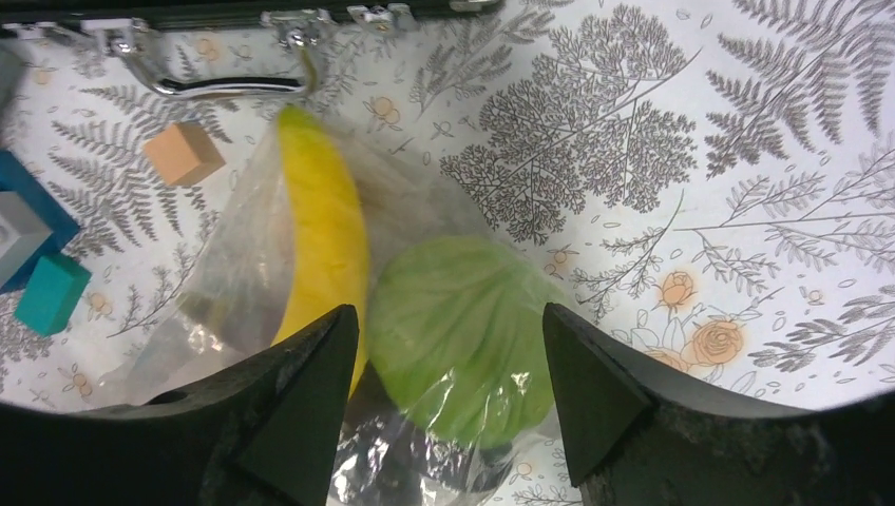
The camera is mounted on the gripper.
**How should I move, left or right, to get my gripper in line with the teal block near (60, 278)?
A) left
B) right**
A

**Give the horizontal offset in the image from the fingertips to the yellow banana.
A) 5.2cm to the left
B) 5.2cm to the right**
A

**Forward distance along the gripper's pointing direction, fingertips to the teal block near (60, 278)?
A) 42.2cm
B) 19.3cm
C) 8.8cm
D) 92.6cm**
C

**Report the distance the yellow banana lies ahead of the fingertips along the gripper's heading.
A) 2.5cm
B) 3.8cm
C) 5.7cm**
C

